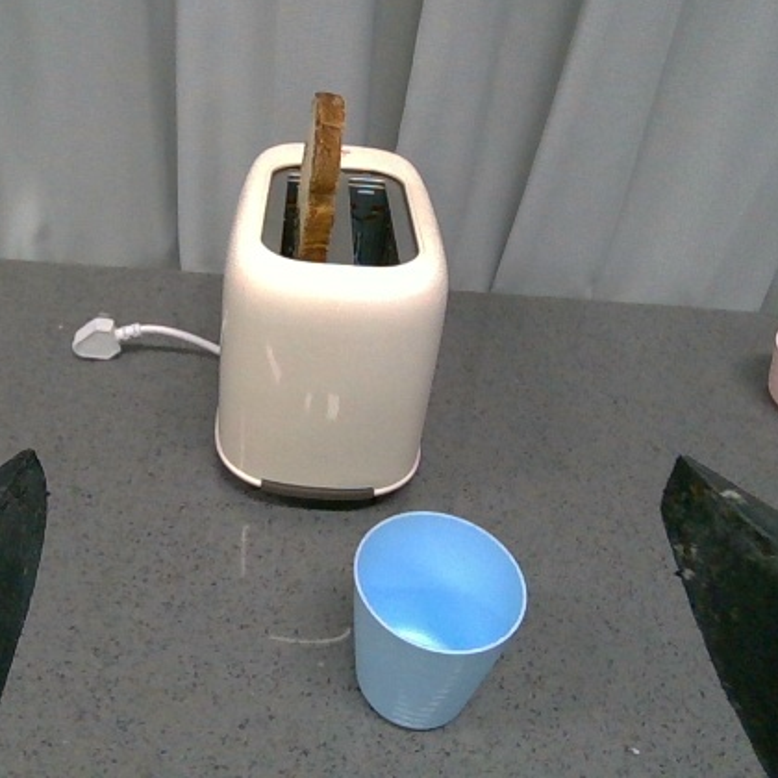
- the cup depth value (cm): 38.3
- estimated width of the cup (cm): 7.4
